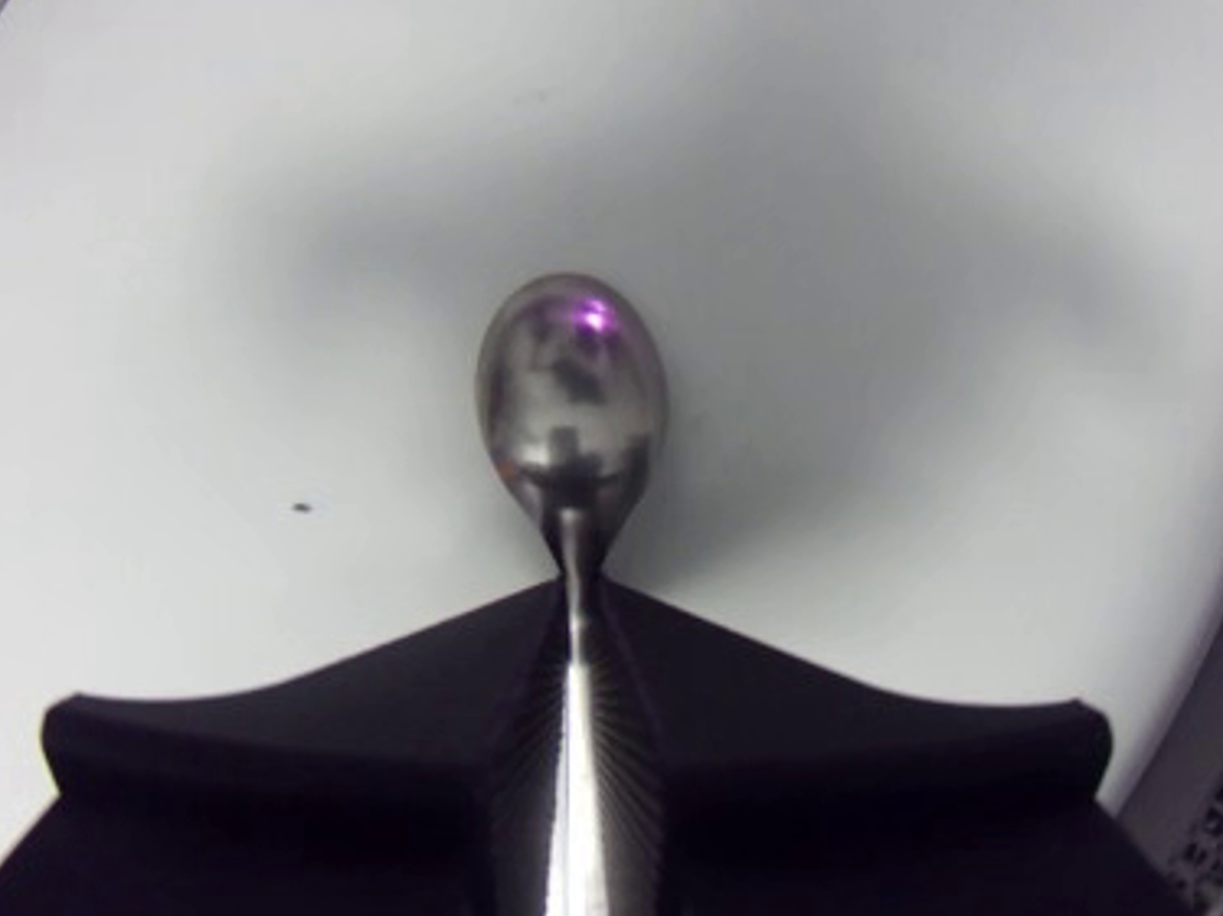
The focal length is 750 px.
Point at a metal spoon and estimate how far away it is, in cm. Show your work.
Pixel: (570, 387)
Endpoints: (505, 481), (665, 404)
Size in pixels = √((665 - 505)² + (481 - 404)²) = 178 px
Physical size ≈ 2.6 cm
Depth = focal length · physical size / size in pixels = 750 · 2.6 / 178 = 11.0 cm
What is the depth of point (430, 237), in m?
0.123
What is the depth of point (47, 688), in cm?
12.1
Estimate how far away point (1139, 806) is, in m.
0.108
